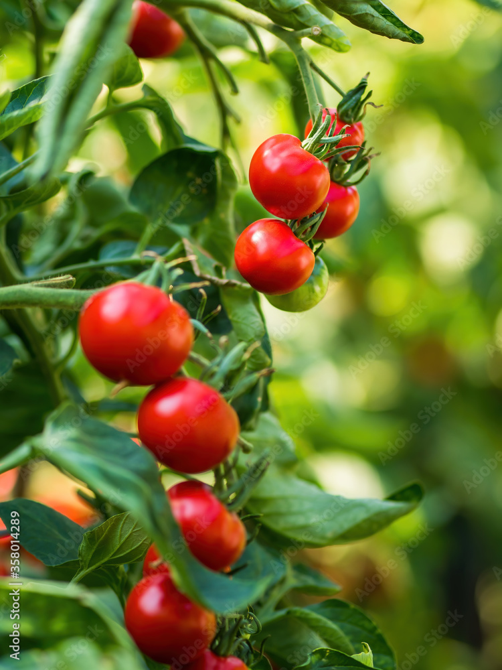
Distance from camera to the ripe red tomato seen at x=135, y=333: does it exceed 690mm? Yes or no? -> No.
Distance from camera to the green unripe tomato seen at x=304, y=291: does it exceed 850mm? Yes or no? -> No.
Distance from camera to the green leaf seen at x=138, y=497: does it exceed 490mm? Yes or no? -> No.
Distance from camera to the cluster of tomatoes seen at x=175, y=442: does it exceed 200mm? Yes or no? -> Yes.
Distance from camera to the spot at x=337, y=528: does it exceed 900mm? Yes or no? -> No.
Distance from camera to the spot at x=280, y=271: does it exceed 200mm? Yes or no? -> Yes.
